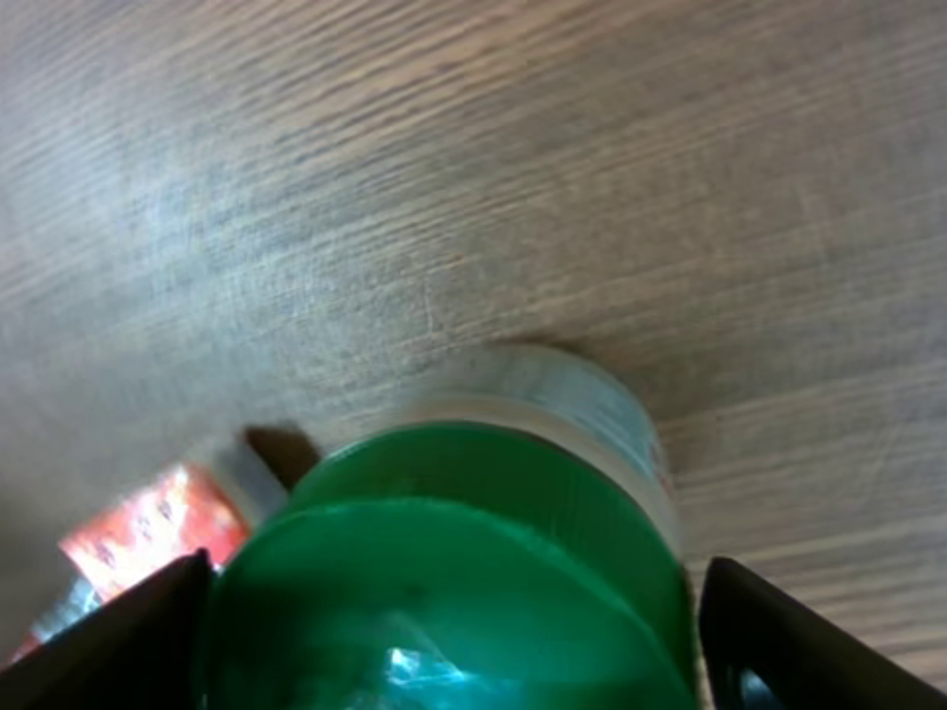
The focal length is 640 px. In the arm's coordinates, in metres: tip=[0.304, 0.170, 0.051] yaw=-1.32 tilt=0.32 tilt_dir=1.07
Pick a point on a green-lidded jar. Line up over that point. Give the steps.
Green-lidded jar: pixel (456, 580)
Where the gripper would land: (455, 588)
Error right in the image ≈ 0.005 m
Error up in the image ≈ 0.014 m
Image right, in the arm's axes = (cos(yaw), sin(yaw)) = (cos(-1.32), sin(-1.32)) = (0.248, -0.969)
Image up, in the arm's axes = (-sin(yaw), cos(yaw)) = (0.969, 0.248)
Move = error right × image right + error up × image up = 0.005 × (0.248, -0.969) + 0.014 × (0.969, 0.248) = (0.015, -0.001) m
Target = tip + move = (0.304, 0.170) + (0.015, -0.001) = (0.319, 0.169) m
Length of the move = √(0.015² + (-0.001)²) = 0.015 m
Already lined up (within 0.02 m)? 0.015 < 0.02, so yes
